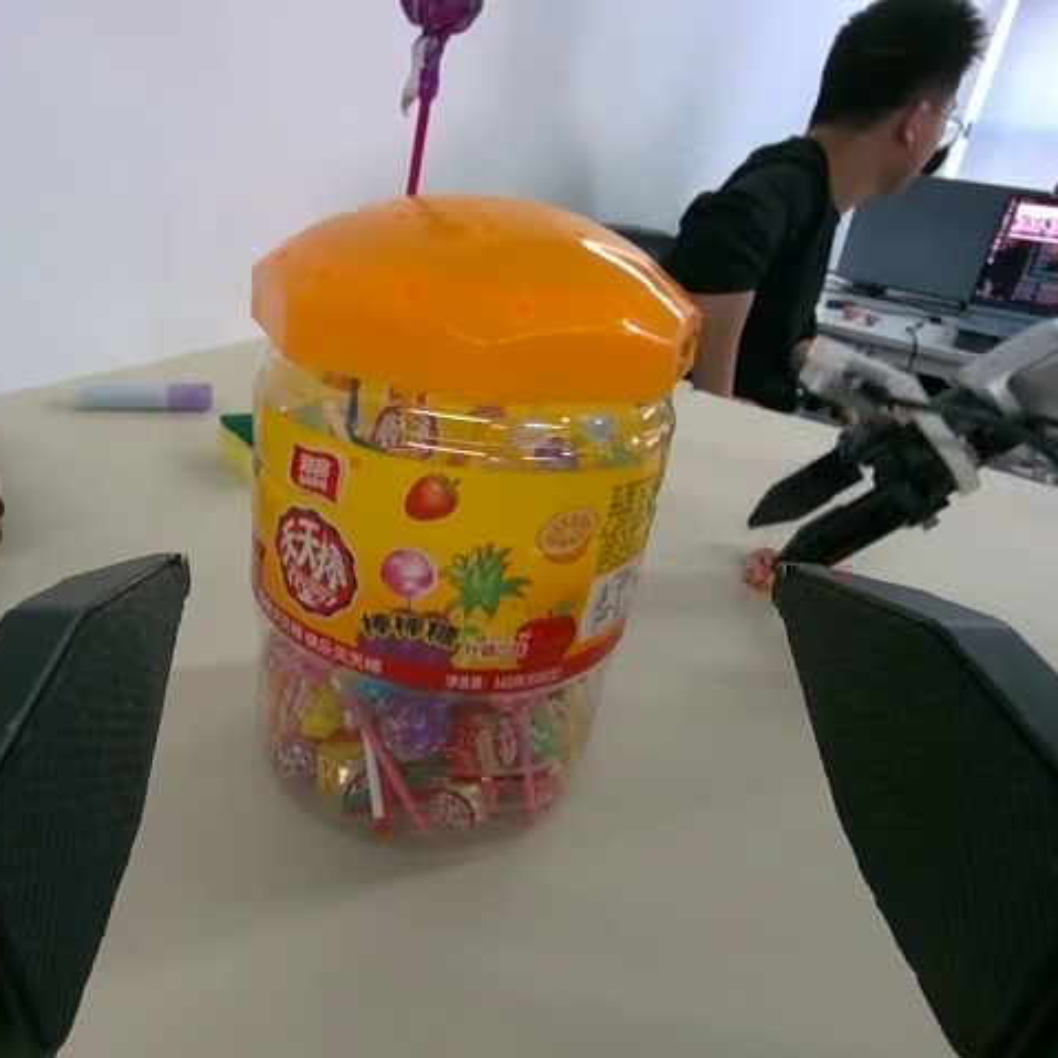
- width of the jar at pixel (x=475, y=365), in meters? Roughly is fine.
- 0.11 m
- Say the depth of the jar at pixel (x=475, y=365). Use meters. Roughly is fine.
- 0.19 m
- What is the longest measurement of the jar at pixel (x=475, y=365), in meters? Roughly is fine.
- 0.18 m
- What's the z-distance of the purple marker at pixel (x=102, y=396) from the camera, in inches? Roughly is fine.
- 24 in
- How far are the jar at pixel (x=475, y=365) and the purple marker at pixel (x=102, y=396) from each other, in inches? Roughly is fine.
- 19 in
